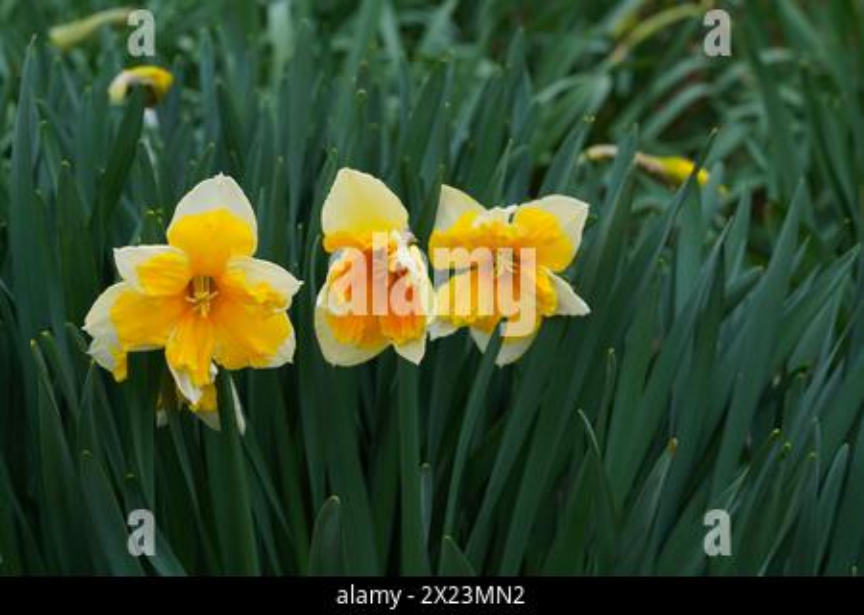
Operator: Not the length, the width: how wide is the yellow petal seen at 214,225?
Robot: approx. 34mm
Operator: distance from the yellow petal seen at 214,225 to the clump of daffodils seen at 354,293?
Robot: approx. 61mm
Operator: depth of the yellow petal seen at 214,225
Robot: approx. 855mm
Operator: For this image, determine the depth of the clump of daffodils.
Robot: approx. 857mm
